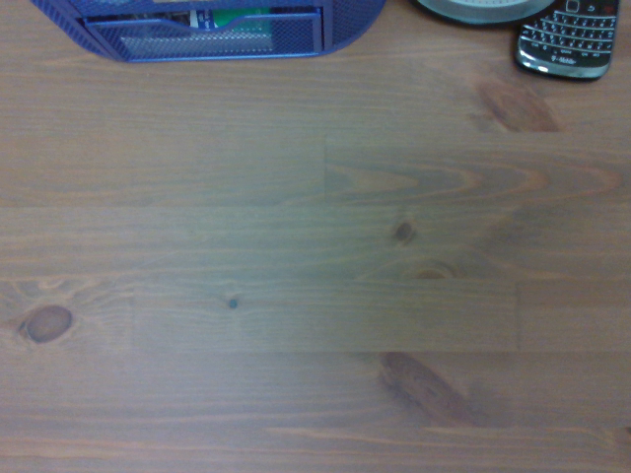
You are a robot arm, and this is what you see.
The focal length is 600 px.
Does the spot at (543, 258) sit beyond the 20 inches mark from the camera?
no

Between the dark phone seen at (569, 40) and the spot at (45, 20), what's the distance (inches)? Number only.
11.5

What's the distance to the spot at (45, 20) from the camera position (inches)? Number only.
13.5

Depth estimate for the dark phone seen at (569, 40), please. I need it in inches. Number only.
12.9

